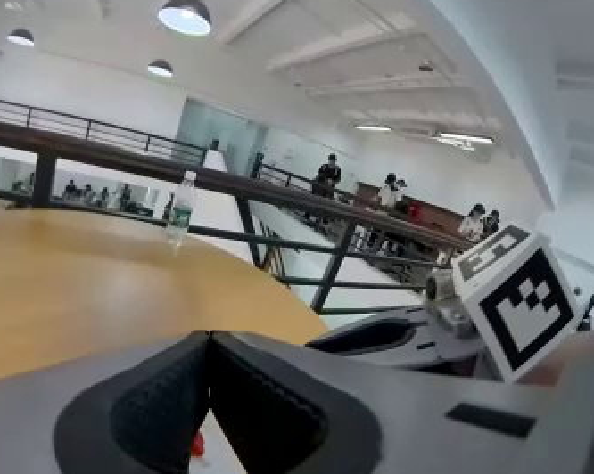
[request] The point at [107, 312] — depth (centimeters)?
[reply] around 38.0cm
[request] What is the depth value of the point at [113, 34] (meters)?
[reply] around 3.683m
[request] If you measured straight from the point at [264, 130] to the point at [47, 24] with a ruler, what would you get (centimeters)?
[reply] around 577.9cm
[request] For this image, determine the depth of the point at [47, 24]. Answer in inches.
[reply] around 108.7in
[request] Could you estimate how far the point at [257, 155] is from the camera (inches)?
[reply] around 258.3in
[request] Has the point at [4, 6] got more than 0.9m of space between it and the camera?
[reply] yes
